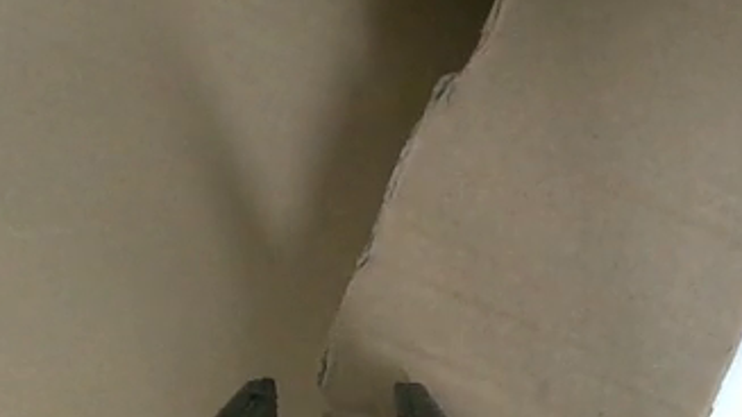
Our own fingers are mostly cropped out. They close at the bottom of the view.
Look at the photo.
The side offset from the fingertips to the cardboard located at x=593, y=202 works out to 4.2 centimeters to the right.
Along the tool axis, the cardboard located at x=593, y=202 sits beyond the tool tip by 2.2 centimeters.
